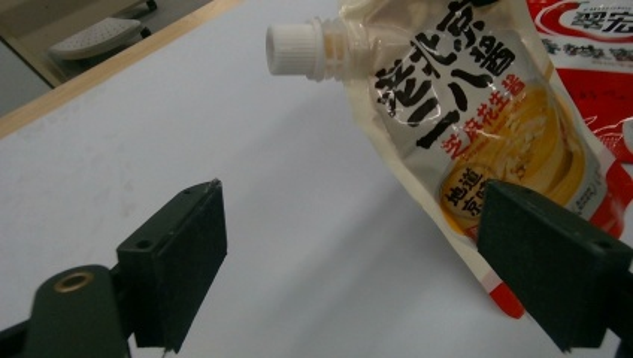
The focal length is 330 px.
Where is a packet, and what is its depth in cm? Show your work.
Location: (469, 120)
Endpoints: (397, 177), (539, 39)
Apparent size = √((539 − 397)² + (177 − 39)²) = 198 px
Actual size ≈ 8.2 cm
Distance = focal length × actual size / apparent size = 330 × 8.2 / 198 = 13.7 cm
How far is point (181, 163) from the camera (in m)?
0.247
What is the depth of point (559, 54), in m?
0.228
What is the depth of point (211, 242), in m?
0.088
